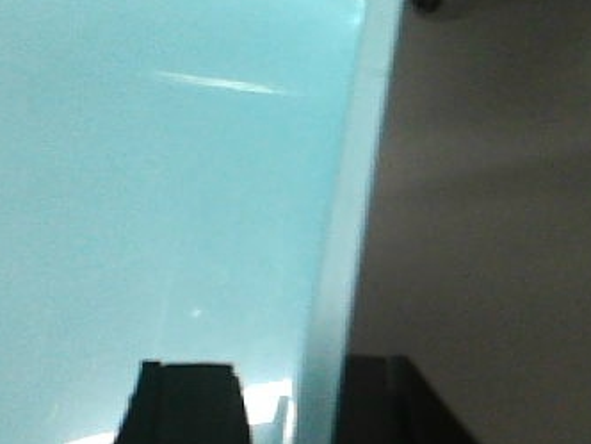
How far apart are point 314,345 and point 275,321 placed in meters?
0.097

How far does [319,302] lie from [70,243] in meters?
0.102

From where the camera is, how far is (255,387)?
20.2 cm

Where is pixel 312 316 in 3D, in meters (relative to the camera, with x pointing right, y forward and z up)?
(0.002, 0.112, -0.012)

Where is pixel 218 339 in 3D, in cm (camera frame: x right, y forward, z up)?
(-1.7, 19.8, -2.6)

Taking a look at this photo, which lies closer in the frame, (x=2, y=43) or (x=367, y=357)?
(x=367, y=357)

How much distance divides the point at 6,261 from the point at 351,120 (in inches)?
4.16

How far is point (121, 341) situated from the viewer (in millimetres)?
198

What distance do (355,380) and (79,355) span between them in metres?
0.106

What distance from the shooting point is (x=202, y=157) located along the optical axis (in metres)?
0.205

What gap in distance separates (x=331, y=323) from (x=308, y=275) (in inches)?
3.98

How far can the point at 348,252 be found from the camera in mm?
119

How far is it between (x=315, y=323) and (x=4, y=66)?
0.130 metres

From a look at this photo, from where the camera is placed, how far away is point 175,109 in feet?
0.677

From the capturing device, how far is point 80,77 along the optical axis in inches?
8.16

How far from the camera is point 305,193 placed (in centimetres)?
21.4

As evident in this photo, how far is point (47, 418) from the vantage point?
19.6 centimetres

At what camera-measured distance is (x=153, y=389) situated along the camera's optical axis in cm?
10.4

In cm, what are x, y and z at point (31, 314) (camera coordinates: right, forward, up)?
(-6.0, 19.8, -2.1)
